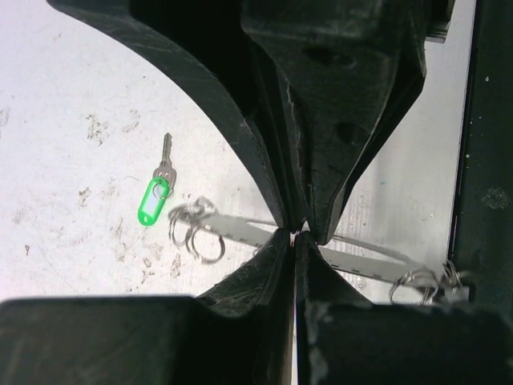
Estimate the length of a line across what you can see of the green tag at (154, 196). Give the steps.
Physical size: about 4.9 cm
Opposite edges: (142, 224), (163, 178)
Size in the image = sqrt((163 - 142)^2 + (224 - 178)^2) = 51 px
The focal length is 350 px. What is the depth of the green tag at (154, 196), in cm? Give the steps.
Depth = focal length * physical size / size in the image = 350 * 4.9 / 51 = 33.6 cm
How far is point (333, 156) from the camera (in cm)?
9.5
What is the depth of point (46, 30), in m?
0.39
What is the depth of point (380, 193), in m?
0.27
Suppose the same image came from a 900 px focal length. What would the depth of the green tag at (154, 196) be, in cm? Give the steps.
Depth = focal length * physical size / size in the image = 900 * 4.9 / 51 = 86.5 cm
